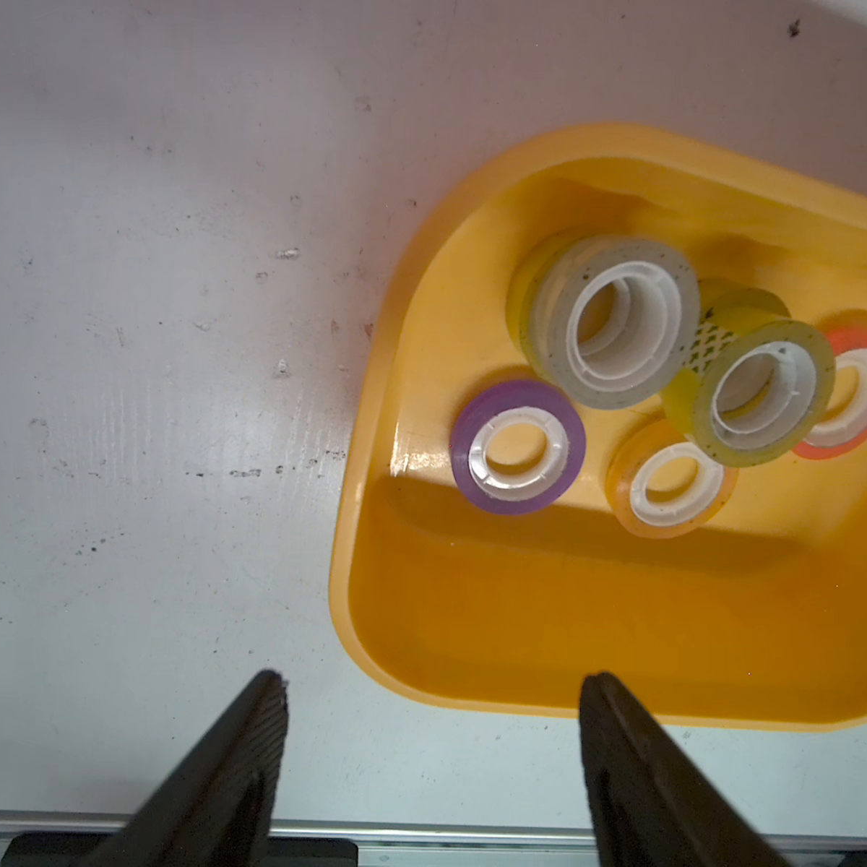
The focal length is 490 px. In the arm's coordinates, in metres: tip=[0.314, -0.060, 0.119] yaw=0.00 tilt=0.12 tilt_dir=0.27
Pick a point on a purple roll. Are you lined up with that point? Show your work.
Purple roll: pixel (522, 402)
Spot straight below the gripper: (396, 443)
Error right in the picture ≈ 0.047 m
Error up in the picture ≈ 0.018 m
Picture right, in the arm's axes = (cos(yaw), sin(yaw)) = (cos(0.00), sin(0.00)) = (1.000, 0.000)
Picture up, in the arm's axes = (-sin(yaw), cos(yaw)) = (0.000, 1.000)
Move = error right × picture right + error up × picture up = 0.047 × (1.000, 0.000) + 0.018 × (0.000, 1.000) = (0.047, 0.018) m
Target = tip + move = (0.314, -0.060) + (0.047, 0.018) = (0.361, -0.042) m
Length of the move = √(0.047² + 0.018²) = 0.050 m
Lined up (within 0.02 m)? 0.050 ≥ 0.02, so no
